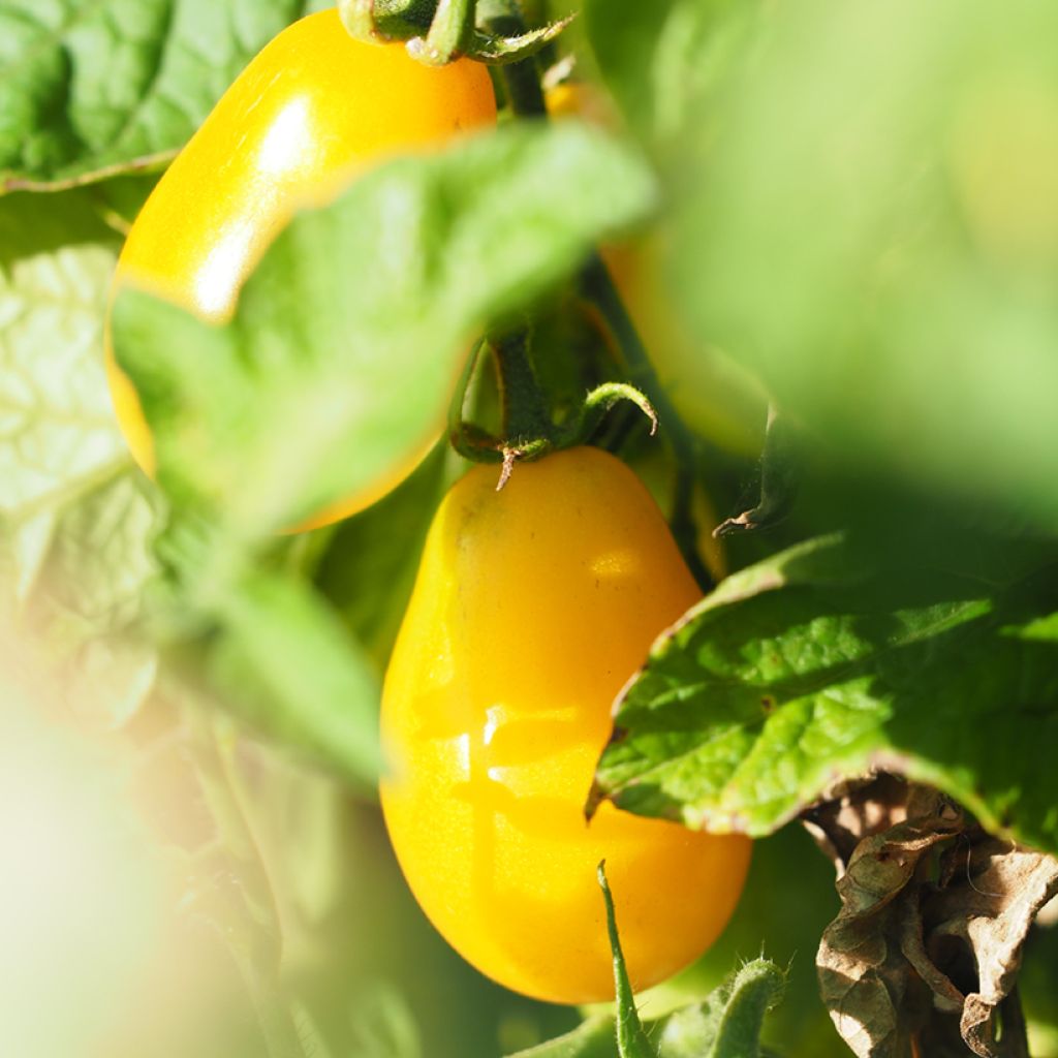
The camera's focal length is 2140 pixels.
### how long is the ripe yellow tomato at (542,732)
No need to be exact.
About 0.05 meters

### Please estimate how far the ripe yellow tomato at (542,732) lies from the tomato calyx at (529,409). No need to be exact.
About 0.03 meters

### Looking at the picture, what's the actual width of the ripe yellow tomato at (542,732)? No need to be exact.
About 0.04 meters

